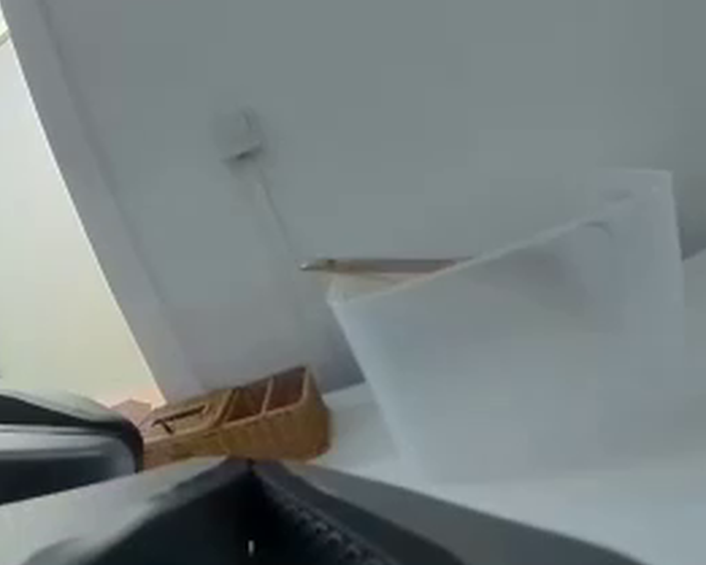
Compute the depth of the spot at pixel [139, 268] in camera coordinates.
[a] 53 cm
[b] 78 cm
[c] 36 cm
[b]
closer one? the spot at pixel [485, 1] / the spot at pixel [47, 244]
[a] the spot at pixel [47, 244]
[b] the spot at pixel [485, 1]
[b]
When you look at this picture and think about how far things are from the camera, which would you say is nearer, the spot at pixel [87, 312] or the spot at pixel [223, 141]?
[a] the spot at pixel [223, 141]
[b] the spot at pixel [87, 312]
[a]
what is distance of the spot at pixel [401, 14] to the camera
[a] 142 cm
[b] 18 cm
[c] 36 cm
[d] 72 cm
[d]
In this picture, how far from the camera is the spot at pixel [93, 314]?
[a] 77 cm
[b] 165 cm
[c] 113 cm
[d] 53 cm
[c]
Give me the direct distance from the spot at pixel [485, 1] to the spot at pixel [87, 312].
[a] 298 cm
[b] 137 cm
[b]
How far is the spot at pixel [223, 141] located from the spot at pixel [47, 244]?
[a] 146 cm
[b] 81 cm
[b]
